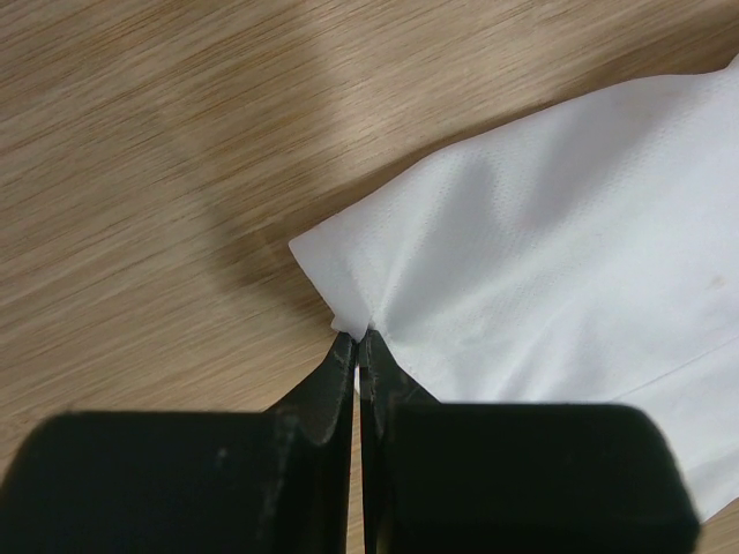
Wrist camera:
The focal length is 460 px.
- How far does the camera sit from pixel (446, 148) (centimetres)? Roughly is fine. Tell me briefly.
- The distance between the lens and pixel (446, 148) is 13 cm.
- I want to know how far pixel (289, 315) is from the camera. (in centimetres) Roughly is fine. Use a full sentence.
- The estimated depth of pixel (289, 315) from the camera is 14 cm.
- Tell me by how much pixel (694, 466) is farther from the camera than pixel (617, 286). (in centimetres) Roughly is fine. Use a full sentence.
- The offset in depth of pixel (694, 466) relative to pixel (617, 286) is 9 cm.
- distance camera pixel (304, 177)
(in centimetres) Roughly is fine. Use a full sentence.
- Seen from the camera, pixel (304, 177) lies at a depth of 12 cm.
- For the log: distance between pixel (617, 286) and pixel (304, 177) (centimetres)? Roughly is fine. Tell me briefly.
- Pixel (617, 286) and pixel (304, 177) are 12 cm apart.
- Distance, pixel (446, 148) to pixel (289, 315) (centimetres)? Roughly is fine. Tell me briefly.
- The Euclidean distance from pixel (446, 148) to pixel (289, 315) measures 7 cm.
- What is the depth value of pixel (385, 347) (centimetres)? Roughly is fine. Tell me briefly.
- The camera is separated from pixel (385, 347) by 12 cm.
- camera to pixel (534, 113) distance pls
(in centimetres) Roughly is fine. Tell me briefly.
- The depth of pixel (534, 113) is 13 cm.
